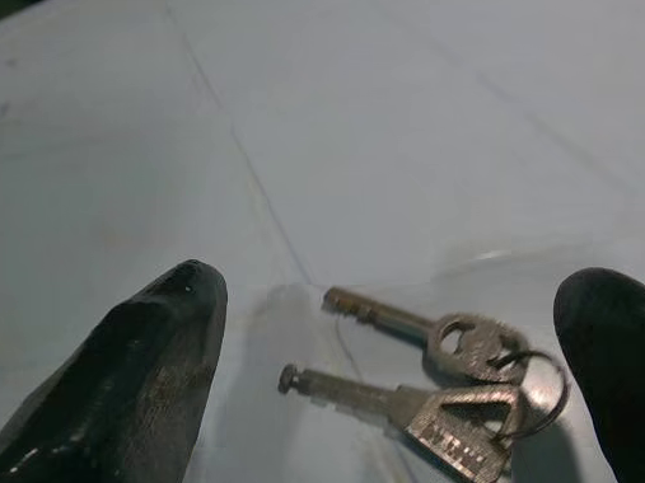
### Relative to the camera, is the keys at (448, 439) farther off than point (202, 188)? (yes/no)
No

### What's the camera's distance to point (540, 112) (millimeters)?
201 millimetres

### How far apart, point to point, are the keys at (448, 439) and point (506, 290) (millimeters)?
47 millimetres

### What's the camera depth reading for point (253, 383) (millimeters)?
126 millimetres

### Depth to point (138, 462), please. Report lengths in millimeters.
64 millimetres

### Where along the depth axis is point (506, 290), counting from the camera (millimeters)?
136 millimetres

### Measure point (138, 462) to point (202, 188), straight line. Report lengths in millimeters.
132 millimetres

